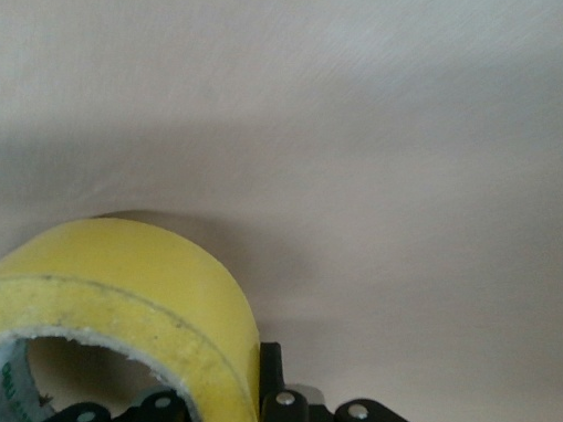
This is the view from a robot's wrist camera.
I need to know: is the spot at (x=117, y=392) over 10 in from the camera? no
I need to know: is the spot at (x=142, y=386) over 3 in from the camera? yes
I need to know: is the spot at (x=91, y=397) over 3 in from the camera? yes
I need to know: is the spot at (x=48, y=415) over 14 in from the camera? no
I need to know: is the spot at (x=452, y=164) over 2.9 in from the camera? yes
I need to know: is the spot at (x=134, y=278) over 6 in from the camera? no
